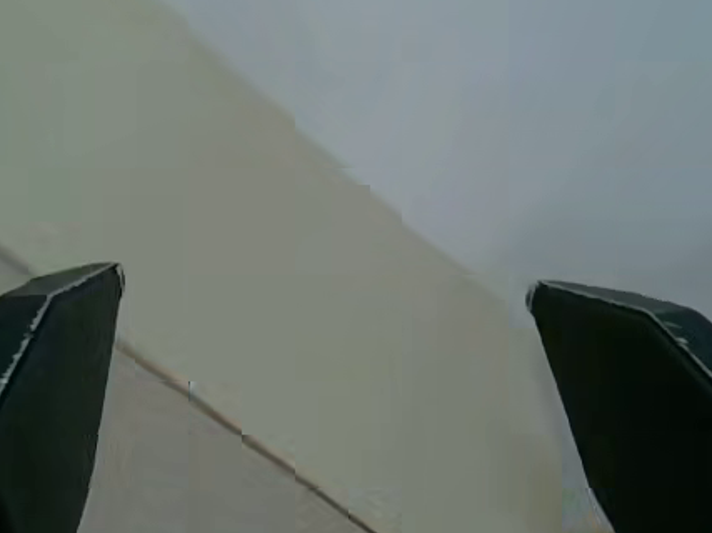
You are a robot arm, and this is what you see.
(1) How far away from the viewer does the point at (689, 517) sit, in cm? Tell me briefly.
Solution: I'd estimate 7.1 cm.
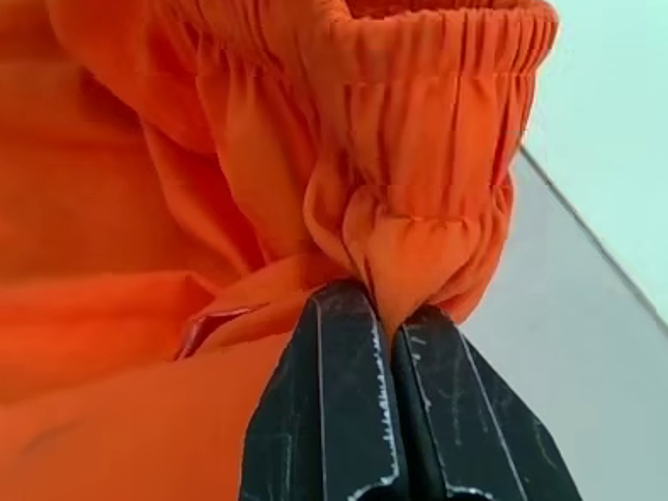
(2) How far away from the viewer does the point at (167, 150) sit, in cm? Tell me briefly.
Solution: I'd estimate 18.1 cm.
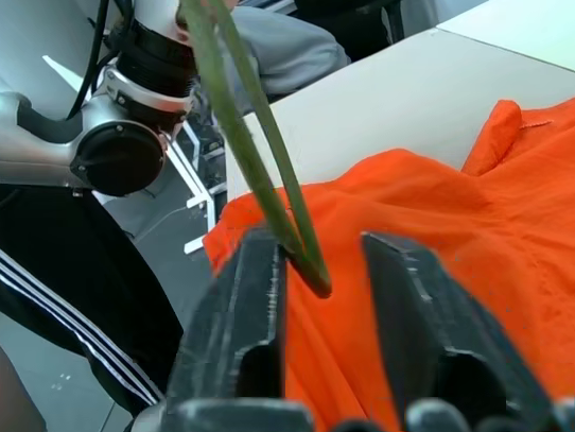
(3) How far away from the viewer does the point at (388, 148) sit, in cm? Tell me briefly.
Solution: I'd estimate 43.2 cm.
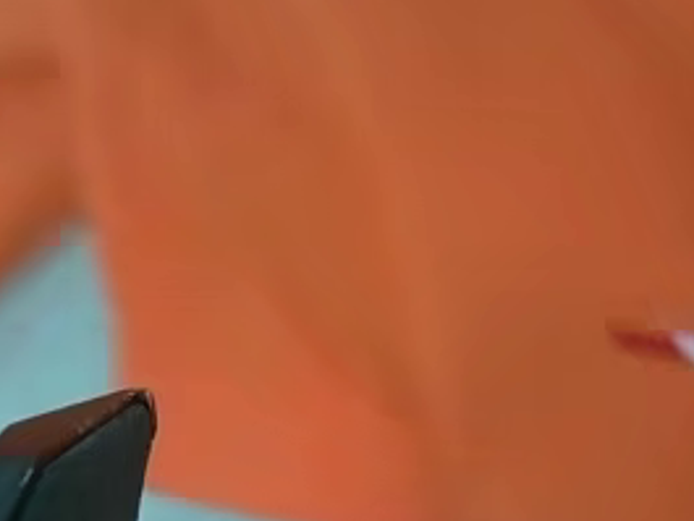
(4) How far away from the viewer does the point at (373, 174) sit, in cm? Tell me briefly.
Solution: I'd estimate 20.4 cm.
